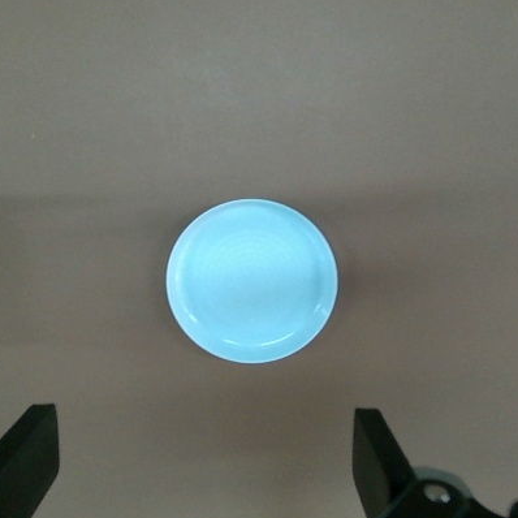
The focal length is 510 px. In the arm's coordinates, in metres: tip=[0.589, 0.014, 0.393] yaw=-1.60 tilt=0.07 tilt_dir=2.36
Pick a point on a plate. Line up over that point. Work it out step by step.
Plate: at (250, 273)
Going straight down, the gripper lands at: (248, 232)
Offset right in the image ≈ 0.002 m
Offset up in the image ≈ -0.047 m
Image right, in the arm's axes = (cos(yaw), sin(yaw)) = (cos(-1.60), sin(-1.60)) = (-0.029, -1.000)
Image up, in the arm's axes = (-sin(yaw), cos(yaw)) = (1.000, -0.029)
Move = offset right × image right + offset up × image up = 0.002 × (-0.029, -1.000) + (-0.047) × (1.000, -0.029) = (-0.047, -0.001) m
New position = tip + move = (0.589, 0.014) + (-0.047, -0.001) = (0.542, 0.013) m
Distance to move = √((-0.047)² + (-0.001)²) = 0.047 m
Lined up already (within 0.02 m)? 0.047 ≥ 0.02, so no
